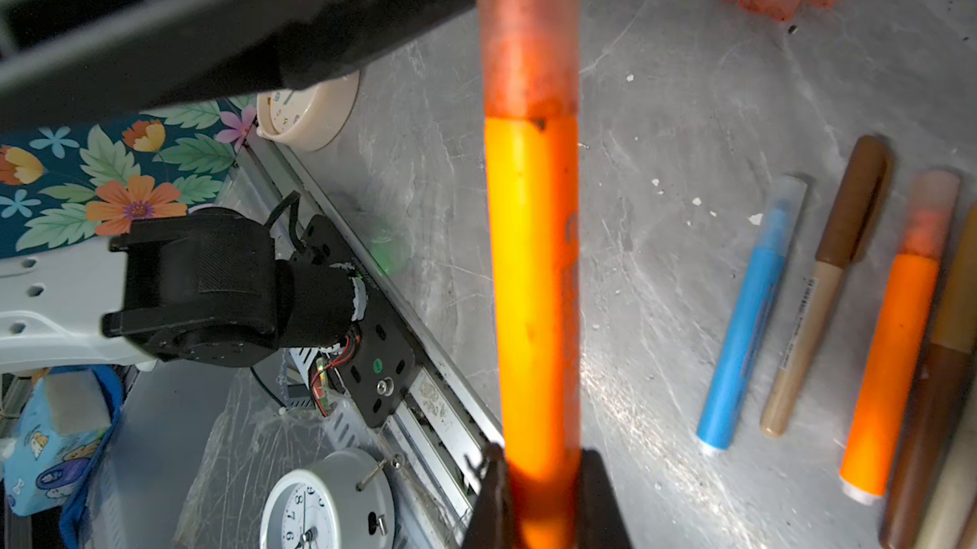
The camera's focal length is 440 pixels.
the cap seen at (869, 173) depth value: 19.7 centimetres
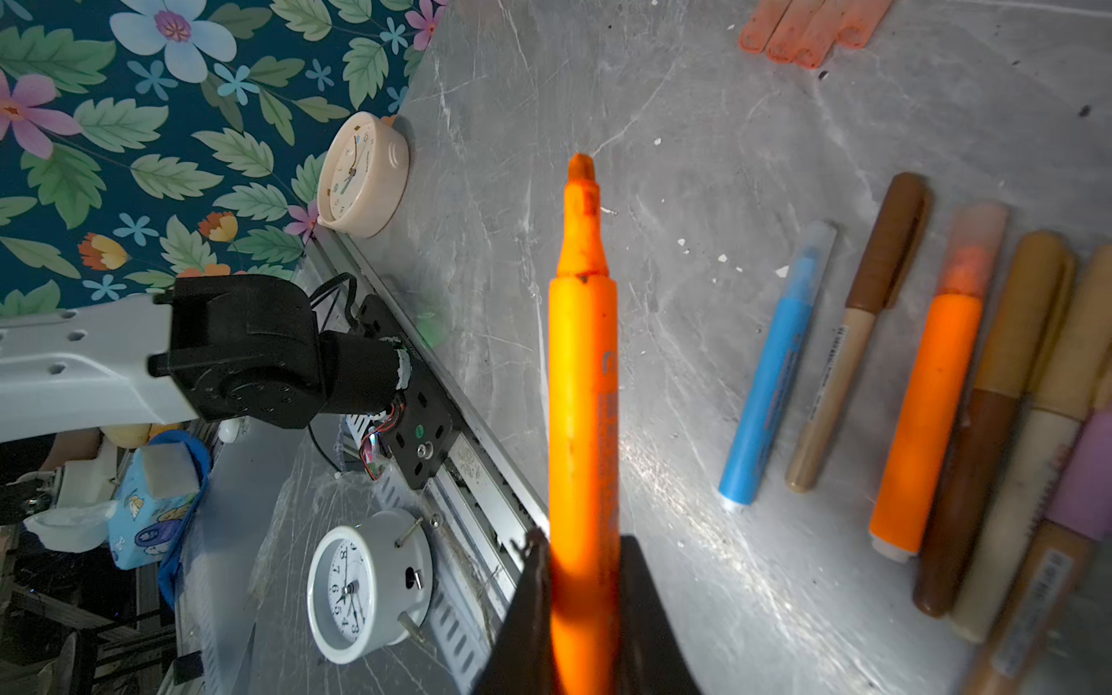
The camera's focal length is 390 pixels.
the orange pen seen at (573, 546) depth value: 7.1 centimetres
